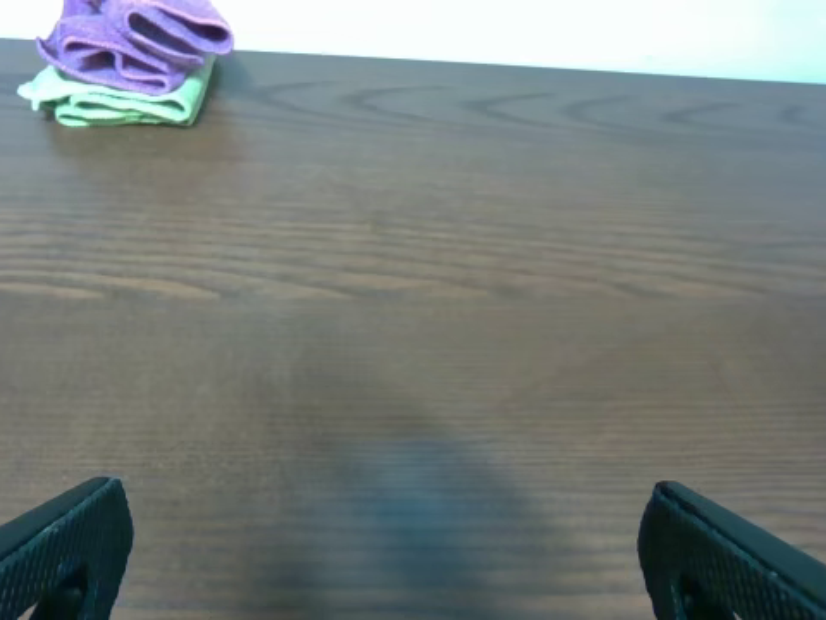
<question>tcp to the lime-green cloth @ (x=85, y=104) along the approach axis, how far
[A] 370 millimeters [B] 684 millimeters [C] 200 millimeters</question>
<answer>A</answer>
<question>how far is the lime-green cloth @ (x=85, y=104) off the gripper centerline, left or right?
[A] 222 millimeters to the right [B] 222 millimeters to the left</question>
<answer>B</answer>
